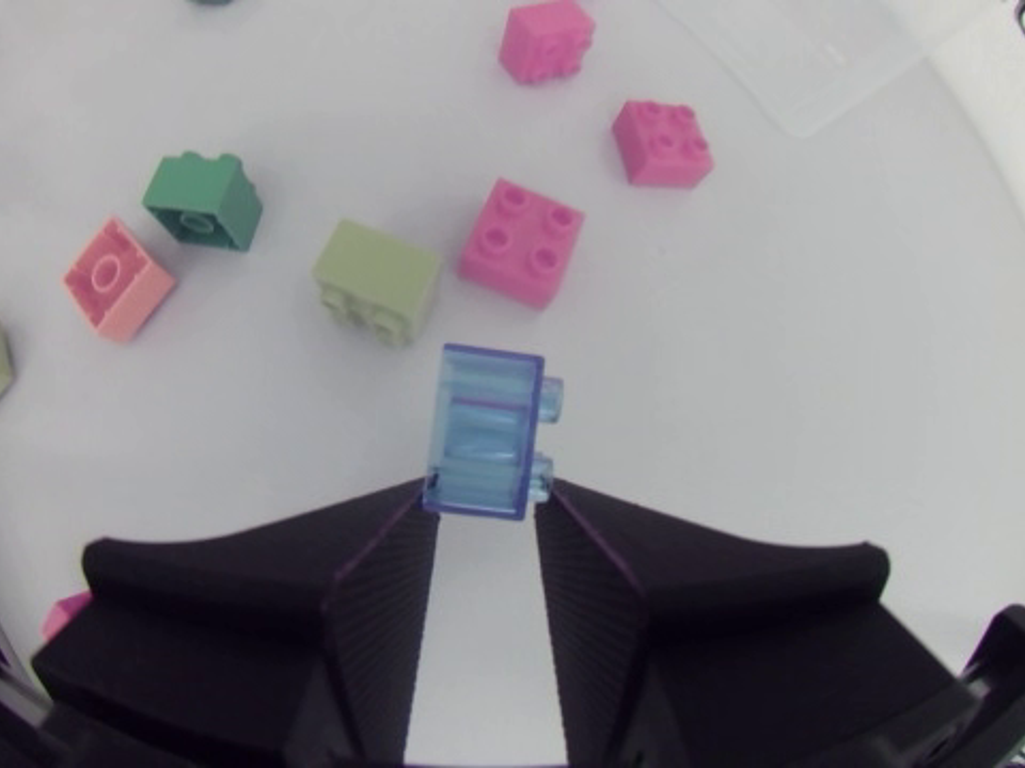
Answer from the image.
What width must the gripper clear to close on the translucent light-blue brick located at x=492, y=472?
2.0 centimetres
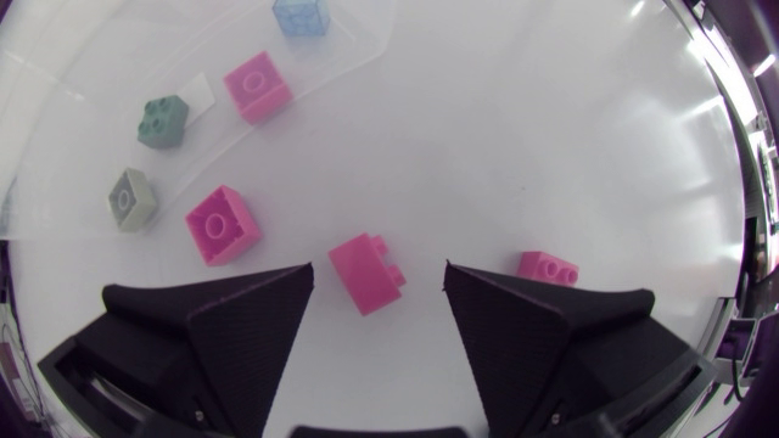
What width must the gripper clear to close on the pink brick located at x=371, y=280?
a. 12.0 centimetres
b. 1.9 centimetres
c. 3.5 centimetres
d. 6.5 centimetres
b
